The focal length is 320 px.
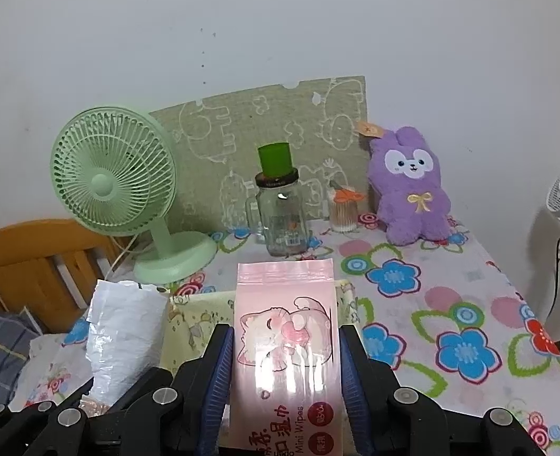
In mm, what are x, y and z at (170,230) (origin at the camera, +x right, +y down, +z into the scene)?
(-248, 3, 708)

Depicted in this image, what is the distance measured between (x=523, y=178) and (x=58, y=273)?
4.087ft

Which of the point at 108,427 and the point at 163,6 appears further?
the point at 163,6

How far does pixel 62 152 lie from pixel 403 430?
0.520 meters

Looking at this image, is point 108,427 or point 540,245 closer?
point 108,427

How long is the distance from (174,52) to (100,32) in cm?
18.6

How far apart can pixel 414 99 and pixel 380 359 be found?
485mm

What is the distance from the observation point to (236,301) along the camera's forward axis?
12.0 cm

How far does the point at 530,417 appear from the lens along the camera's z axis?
20.2 cm

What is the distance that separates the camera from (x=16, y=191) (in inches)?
26.21

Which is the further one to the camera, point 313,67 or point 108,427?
point 313,67

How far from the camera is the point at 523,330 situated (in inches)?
11.83

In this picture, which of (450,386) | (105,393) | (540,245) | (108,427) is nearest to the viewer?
(108,427)

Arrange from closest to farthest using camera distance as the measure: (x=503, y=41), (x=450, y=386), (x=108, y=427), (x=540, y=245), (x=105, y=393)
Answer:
(x=108, y=427), (x=105, y=393), (x=450, y=386), (x=503, y=41), (x=540, y=245)

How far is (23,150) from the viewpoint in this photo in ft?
2.033

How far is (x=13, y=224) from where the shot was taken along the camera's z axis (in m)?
0.694

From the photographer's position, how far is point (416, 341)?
1.095ft

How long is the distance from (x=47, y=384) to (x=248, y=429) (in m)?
0.429

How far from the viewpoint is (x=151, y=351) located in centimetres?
11.9

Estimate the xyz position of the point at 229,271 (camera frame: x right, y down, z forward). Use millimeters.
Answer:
(-86, 73, 546)

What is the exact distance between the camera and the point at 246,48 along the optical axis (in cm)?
53.7

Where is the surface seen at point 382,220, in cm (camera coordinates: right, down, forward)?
(17.7, -1.5, 54.3)

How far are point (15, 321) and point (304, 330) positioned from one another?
1068 mm
